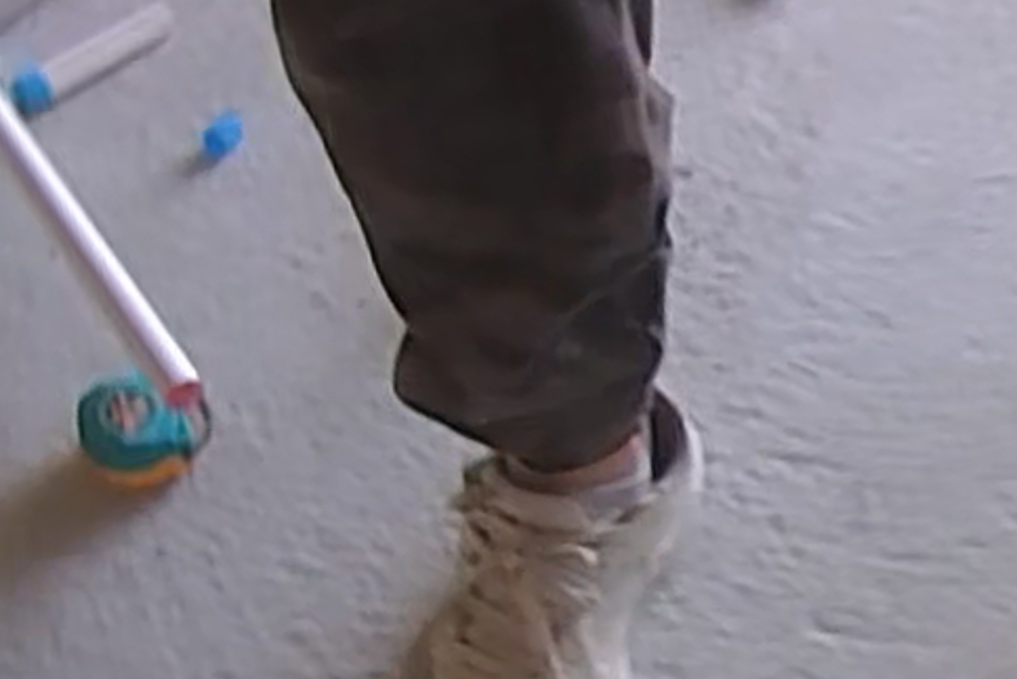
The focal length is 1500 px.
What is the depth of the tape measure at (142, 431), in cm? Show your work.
Opposite edges: (75, 431), (208, 431)
Actual size ~ 7.8 cm
Size in pixels = 208 - 75 = 133 px
Distance from the camera = focal length * actual size / size in pixels = 1500 * 7.8 / 133 = 88.0 cm
